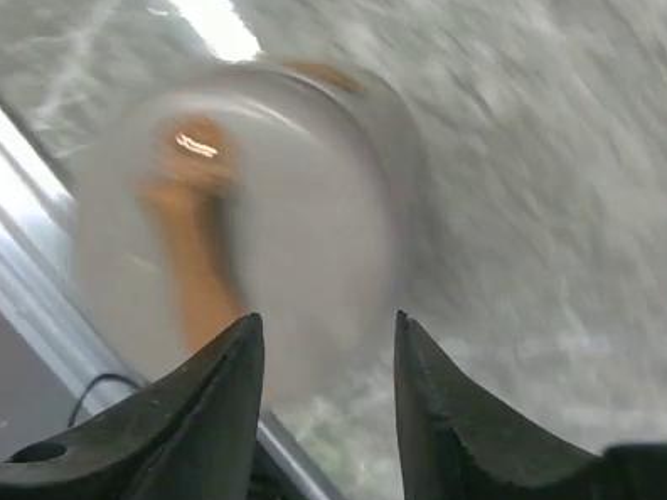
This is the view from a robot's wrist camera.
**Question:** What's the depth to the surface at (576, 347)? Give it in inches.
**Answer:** Roughly 13.9 in.

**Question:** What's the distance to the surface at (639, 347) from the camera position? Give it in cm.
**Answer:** 34.7 cm from the camera.

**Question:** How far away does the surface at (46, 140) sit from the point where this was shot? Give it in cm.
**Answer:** The surface at (46, 140) sits about 37.1 cm away.

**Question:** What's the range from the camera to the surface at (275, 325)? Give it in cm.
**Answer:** About 19.4 cm from the camera.

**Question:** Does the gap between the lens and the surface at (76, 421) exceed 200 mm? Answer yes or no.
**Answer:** yes

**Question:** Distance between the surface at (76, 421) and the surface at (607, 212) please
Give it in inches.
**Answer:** The distance is about 13.4 in.

